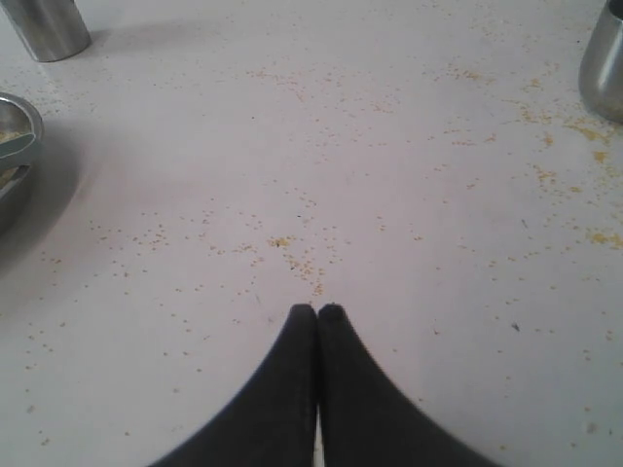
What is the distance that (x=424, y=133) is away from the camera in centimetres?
37.3

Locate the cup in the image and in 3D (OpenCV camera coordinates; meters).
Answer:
(605, 63), at (0.207, -0.104, 0.338)

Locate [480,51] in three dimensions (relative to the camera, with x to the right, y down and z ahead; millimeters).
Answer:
(161, -152, 457)

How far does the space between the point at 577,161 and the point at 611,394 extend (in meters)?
0.17

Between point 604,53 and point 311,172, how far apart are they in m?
0.22

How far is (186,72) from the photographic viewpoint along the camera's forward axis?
0.48 metres

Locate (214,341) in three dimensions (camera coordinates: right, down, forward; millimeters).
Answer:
(-51, 68, 254)

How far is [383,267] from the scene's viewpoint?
0.28 metres

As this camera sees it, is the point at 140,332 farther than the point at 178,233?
No

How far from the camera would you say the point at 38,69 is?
0.51m

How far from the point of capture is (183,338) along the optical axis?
0.844 feet

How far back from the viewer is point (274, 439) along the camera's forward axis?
6.4 centimetres

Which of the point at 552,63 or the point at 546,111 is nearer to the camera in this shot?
the point at 546,111

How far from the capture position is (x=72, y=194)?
1.169 ft

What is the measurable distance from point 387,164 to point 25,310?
0.25m

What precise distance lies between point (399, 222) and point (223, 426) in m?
0.25

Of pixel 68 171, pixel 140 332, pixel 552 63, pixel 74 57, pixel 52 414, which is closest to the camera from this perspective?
pixel 52 414

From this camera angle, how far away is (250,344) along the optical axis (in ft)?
0.82
